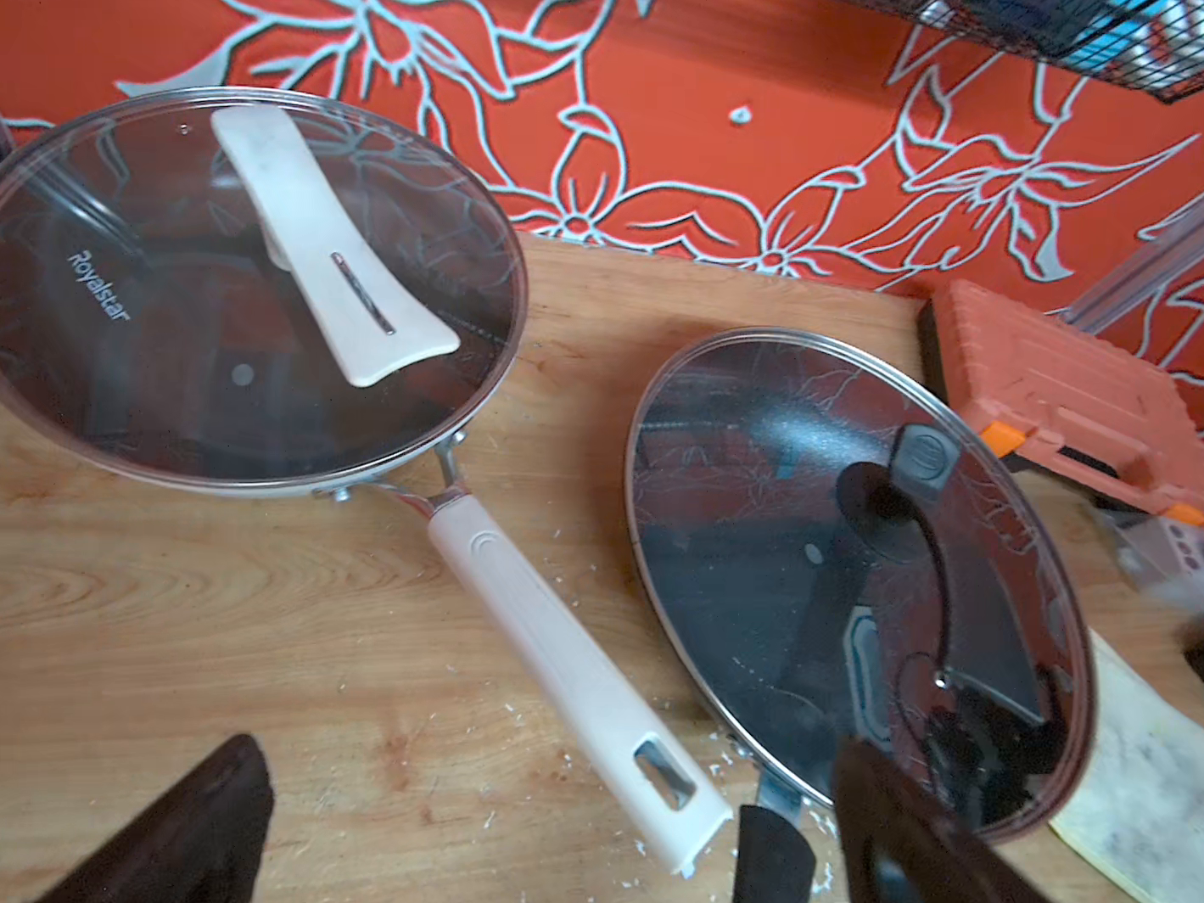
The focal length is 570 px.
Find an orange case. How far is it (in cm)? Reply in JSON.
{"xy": [1054, 393], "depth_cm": 53.5}
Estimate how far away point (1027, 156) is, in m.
0.575
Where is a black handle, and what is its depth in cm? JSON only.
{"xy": [776, 863], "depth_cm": 24.2}
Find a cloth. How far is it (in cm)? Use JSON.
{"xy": [1150, 813], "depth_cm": 38.2}
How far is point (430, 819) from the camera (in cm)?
29.5
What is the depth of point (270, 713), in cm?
30.2
